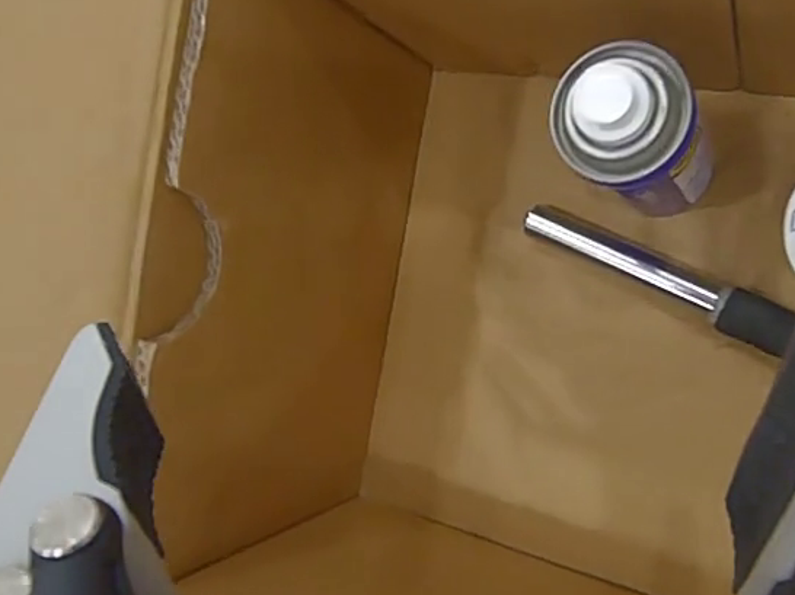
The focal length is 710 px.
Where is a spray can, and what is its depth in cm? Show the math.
Position in the image: (623, 111)
Opposite edges: (560, 153), (698, 111)
Span in the image = √((698 − 560)² + (153 − 111)²) = 144 px
Actual span ≈ 4.3 cm
Distance = focal length × actual span ÷ span in the image = 710 × 4.3 ÷ 144 = 21.2 cm
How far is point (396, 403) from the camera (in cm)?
34.7
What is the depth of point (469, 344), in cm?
33.4
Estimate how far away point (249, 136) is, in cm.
23.5
